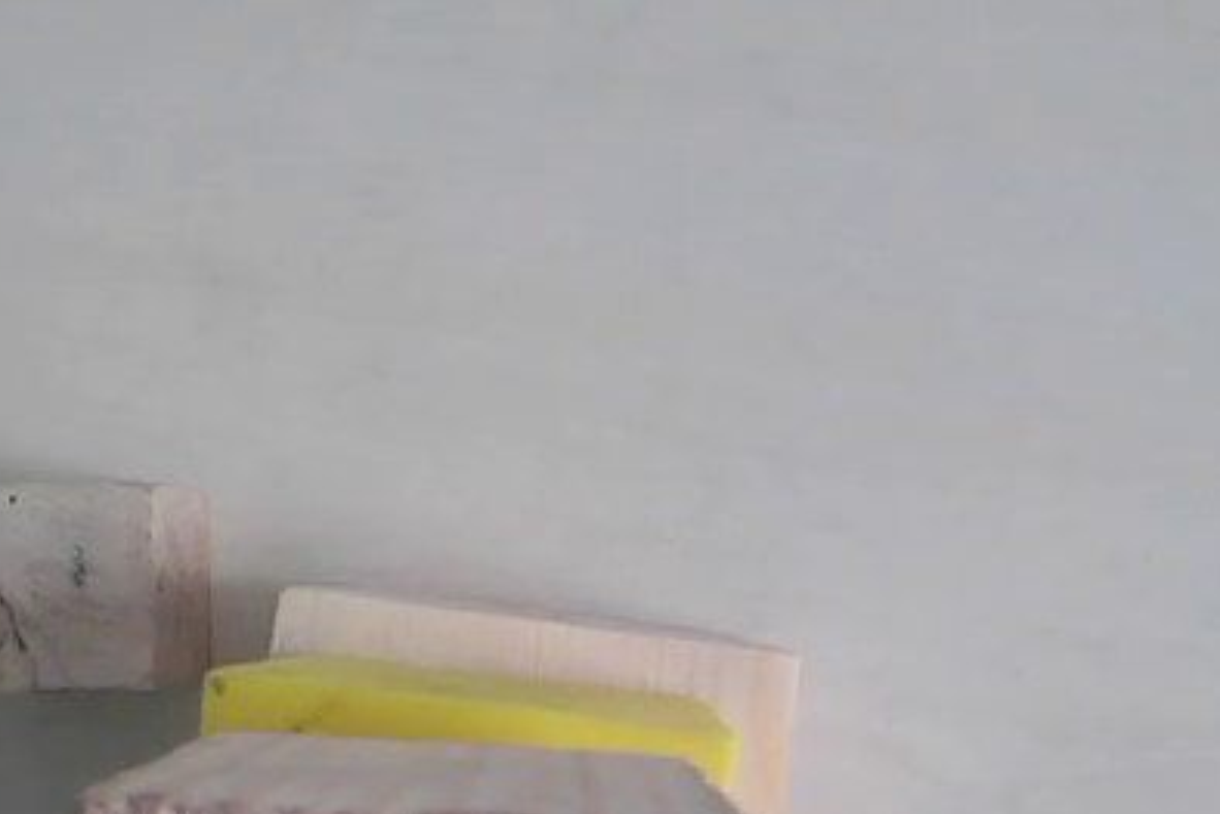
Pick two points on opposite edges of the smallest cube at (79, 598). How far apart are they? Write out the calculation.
Real size ≈ 3.8 cm
Edges: (77, 484), (82, 688)
Size in the image = √((82 − 77)² + (688 − 484)²) = 204 px
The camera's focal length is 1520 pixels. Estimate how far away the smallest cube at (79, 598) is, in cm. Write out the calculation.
Distance from the camera = focal length × real size / size in the image = 1520 × 3.8 / 204 = 28.3 cm
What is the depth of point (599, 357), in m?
0.31
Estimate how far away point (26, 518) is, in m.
0.29
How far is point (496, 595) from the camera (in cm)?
31.0
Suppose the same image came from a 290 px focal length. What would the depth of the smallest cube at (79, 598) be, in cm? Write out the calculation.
Distance from the camera = focal length × real size / size in the image = 290 × 3.8 / 204 = 5.4 cm
